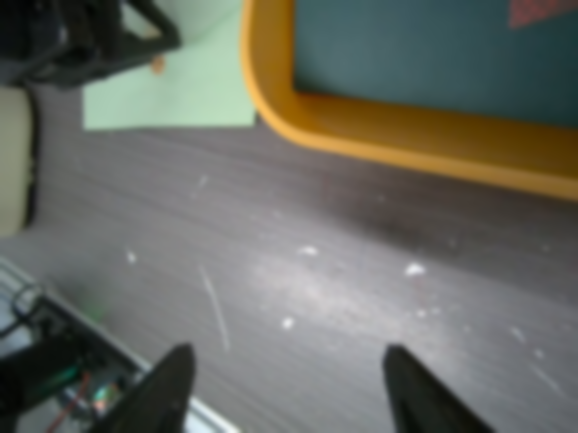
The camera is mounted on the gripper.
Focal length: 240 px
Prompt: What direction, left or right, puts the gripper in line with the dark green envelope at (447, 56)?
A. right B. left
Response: A

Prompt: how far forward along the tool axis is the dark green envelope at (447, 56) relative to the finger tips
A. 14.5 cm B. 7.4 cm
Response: B

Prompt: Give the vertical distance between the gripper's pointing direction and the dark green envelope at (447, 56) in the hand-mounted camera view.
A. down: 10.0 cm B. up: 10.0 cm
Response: B

